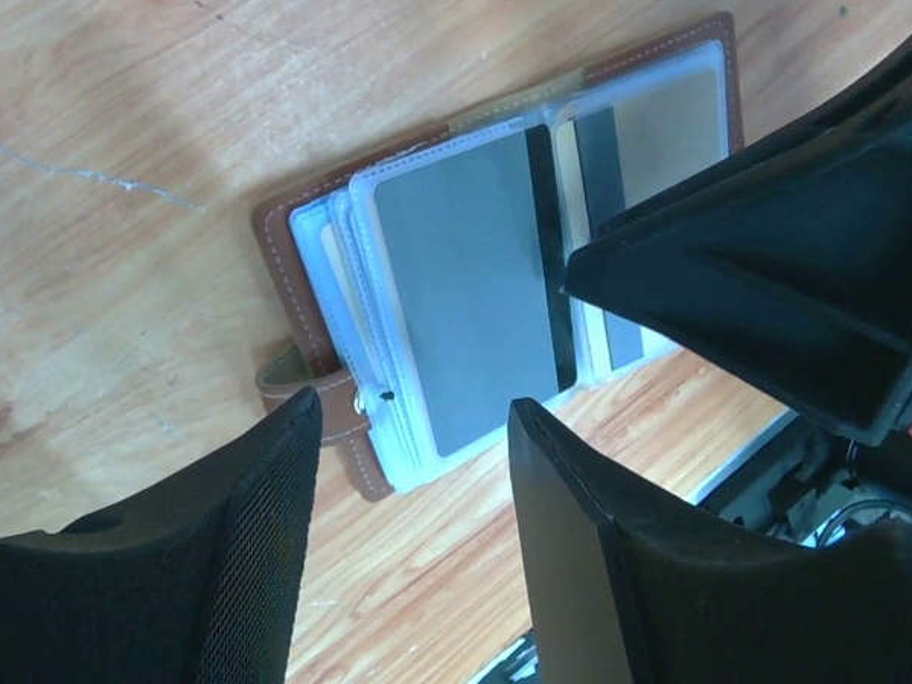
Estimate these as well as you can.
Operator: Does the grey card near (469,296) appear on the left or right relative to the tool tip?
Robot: right
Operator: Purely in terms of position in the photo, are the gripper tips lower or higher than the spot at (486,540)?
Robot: higher
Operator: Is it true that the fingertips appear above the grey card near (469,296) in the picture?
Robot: no
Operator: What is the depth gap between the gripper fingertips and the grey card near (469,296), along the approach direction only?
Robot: 4.3 cm
